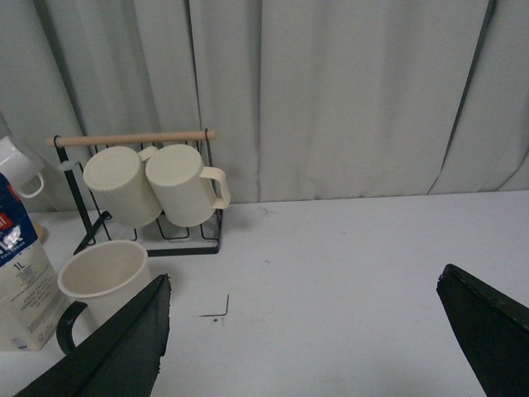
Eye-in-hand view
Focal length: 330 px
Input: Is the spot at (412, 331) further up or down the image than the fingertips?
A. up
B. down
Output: B
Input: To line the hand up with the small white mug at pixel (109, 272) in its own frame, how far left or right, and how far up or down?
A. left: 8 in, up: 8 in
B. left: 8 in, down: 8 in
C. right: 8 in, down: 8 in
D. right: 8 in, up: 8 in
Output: B
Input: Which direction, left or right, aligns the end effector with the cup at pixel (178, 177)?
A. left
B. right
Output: A
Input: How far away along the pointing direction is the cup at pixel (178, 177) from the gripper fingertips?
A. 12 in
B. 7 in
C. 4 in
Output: A
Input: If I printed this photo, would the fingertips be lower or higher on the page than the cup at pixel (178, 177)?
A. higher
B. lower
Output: B
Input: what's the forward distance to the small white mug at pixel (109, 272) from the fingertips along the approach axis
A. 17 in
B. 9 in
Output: B
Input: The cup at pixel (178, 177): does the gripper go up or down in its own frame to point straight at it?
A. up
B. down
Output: B
